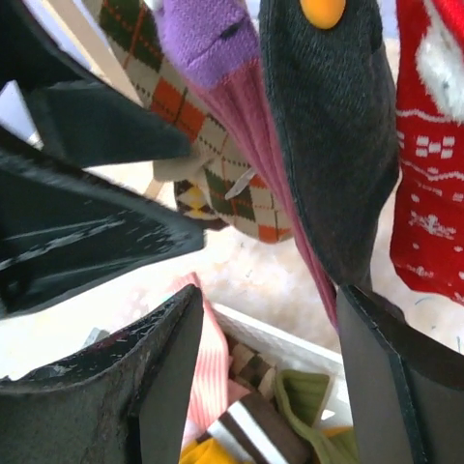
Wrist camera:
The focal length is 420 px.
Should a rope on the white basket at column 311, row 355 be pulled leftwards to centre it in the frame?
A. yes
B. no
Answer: A. yes
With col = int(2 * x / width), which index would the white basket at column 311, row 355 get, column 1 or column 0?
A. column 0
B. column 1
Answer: B. column 1
